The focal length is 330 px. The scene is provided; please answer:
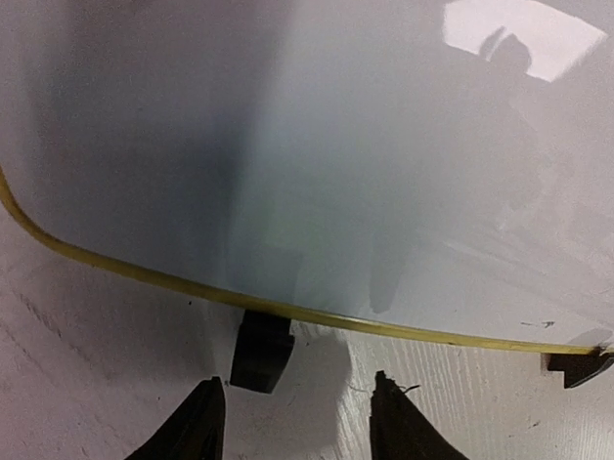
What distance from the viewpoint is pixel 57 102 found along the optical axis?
9.9 centimetres

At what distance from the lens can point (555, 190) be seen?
14.9cm

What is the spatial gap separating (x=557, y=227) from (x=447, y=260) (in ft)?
0.274

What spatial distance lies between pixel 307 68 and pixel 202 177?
0.059 m

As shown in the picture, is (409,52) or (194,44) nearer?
(194,44)

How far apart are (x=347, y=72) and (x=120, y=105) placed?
0.090 m

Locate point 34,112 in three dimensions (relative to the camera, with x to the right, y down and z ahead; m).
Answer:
(-0.109, -0.047, 0.096)

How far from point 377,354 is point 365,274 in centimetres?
3.1

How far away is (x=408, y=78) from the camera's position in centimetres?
13.2

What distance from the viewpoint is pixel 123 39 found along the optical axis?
0.346ft

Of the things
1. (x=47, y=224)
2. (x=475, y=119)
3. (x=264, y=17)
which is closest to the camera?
(x=47, y=224)

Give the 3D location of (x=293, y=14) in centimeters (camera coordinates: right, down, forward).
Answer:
(-0.5, -9.1, 12.0)

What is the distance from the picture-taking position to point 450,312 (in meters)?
0.125

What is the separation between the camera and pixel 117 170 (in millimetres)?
102

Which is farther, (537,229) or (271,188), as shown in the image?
(537,229)

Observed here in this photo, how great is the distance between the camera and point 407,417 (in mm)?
68

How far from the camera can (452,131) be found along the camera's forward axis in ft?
0.439

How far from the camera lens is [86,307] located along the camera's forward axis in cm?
9.7

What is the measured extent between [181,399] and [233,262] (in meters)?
0.053

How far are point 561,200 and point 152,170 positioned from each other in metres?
0.202

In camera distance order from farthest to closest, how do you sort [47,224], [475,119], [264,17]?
[475,119] → [264,17] → [47,224]

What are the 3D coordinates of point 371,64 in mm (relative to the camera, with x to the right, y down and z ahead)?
(27, -70, 128)

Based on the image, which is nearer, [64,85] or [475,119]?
[64,85]
